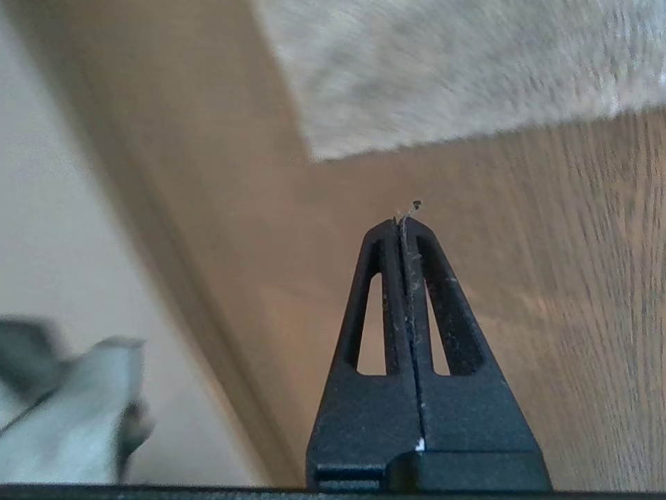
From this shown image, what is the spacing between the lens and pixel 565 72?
0.21 meters

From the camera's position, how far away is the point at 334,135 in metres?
0.35

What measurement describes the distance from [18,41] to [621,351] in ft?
2.38

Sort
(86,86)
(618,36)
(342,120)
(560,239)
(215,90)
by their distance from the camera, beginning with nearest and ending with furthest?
(618,36) → (560,239) → (342,120) → (215,90) → (86,86)

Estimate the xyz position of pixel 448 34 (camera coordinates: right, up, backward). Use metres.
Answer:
(0.064, 0.118, -0.241)

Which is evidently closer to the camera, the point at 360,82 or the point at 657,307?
the point at 657,307

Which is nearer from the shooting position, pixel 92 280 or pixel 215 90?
pixel 215 90

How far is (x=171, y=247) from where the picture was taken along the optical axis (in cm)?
69.8

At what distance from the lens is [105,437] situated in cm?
37.3

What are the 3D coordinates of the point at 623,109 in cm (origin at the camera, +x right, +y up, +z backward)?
(13.5, 6.6, -19.8)

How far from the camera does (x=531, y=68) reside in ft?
0.71

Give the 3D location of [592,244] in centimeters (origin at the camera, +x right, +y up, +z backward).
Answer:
(14.8, 0.3, -24.3)

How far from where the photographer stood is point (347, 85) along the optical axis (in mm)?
313

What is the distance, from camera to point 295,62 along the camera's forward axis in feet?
1.11

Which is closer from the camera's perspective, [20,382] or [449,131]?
[449,131]

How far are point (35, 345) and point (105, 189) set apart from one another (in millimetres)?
327

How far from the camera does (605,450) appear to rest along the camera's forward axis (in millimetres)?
306

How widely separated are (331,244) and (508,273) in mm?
181

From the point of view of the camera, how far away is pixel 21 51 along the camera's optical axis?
0.58 m

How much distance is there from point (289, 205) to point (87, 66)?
1.226ft

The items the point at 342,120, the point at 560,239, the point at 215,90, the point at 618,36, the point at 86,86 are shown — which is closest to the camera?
the point at 618,36

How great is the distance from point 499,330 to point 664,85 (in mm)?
197

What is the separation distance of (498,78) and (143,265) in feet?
1.93
